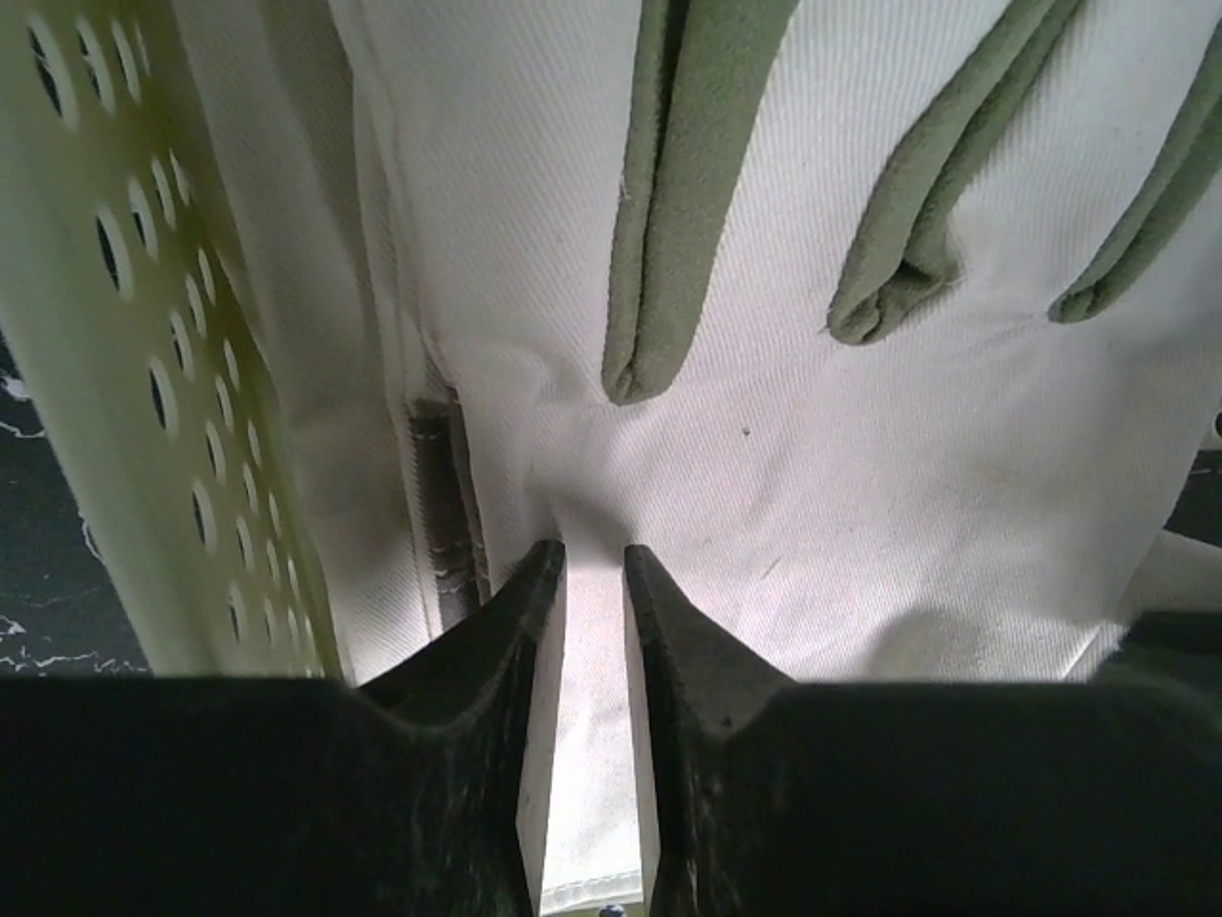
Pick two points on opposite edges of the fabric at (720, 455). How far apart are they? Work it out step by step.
Actual size ≈ 15.4 cm
Opposite edges: (300, 455), (1192, 455)
Size in pixels = 1192 - 300 = 892 px
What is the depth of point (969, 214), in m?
0.103
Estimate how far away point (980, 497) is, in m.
0.146
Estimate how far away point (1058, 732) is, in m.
0.032
